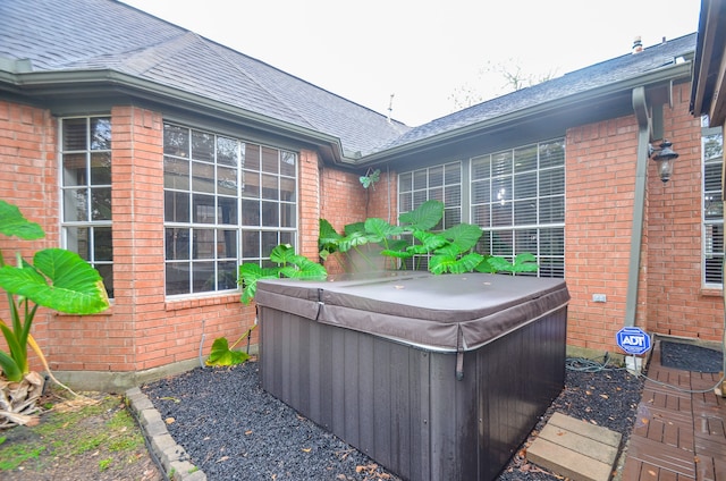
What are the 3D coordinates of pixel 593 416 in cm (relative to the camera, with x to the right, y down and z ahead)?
(191, 146, 263)

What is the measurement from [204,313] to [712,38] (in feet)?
16.0

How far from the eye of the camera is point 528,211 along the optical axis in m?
4.52

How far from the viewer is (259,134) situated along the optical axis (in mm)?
4293

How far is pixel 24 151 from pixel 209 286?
2.18 meters

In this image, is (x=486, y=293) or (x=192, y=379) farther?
(x=192, y=379)

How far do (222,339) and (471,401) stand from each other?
120 inches

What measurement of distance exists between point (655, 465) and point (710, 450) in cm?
54

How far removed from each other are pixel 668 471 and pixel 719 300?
11.3 ft

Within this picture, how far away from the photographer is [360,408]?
2178mm

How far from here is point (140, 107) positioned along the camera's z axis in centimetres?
329

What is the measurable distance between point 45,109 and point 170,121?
1148 mm

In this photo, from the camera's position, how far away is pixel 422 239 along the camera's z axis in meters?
4.87

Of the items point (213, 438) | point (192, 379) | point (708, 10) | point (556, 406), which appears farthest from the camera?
point (192, 379)

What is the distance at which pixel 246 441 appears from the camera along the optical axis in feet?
7.57

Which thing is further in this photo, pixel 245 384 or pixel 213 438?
pixel 245 384

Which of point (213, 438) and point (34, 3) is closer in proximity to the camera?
point (213, 438)

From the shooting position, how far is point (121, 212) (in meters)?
3.24

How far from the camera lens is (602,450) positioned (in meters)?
2.14

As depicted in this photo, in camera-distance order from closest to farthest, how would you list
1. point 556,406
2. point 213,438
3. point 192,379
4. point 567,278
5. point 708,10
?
point 708,10 → point 213,438 → point 556,406 → point 192,379 → point 567,278

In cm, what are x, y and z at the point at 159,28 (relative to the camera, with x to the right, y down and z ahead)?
(-368, -382, 574)

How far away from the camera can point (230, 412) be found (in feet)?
8.94

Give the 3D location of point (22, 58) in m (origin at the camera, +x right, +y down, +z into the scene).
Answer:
(-3.42, -1.83, 3.19)
